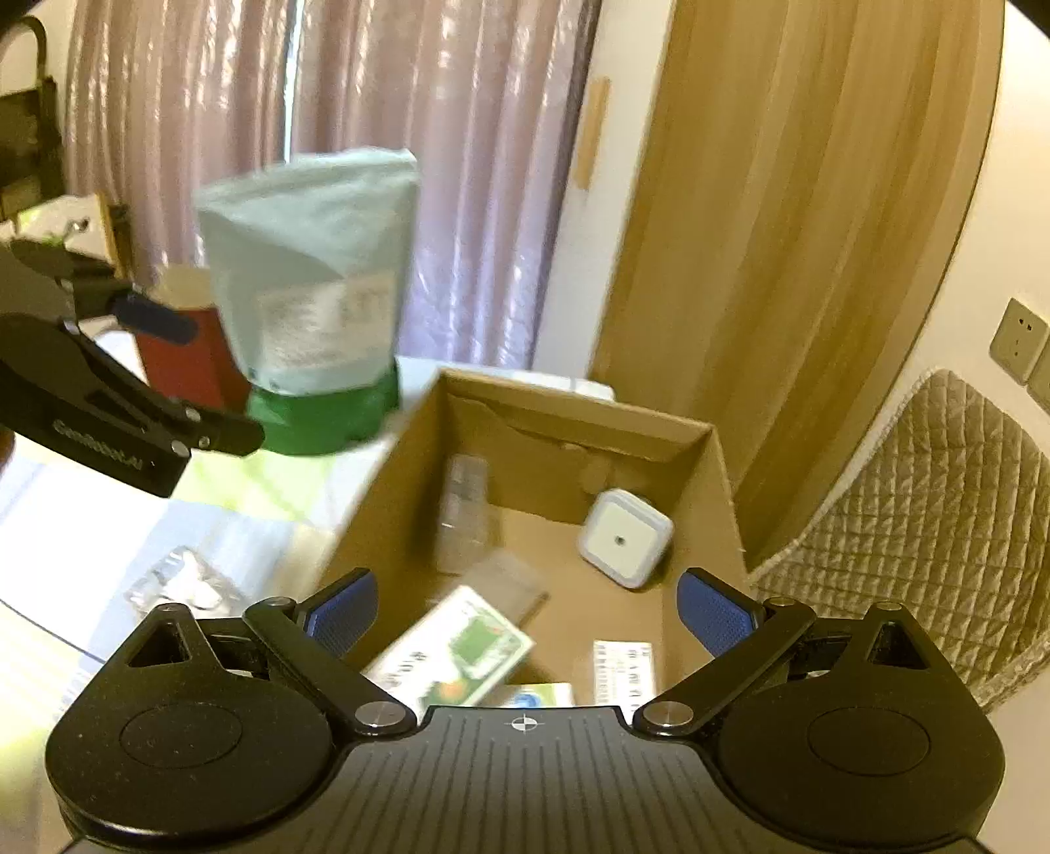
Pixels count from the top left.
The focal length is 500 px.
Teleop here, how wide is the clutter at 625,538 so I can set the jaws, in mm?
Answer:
My estimate is 67mm.
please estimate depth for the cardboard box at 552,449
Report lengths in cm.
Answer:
Its depth is about 39.3cm.
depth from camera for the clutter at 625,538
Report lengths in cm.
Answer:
38.2cm or so.
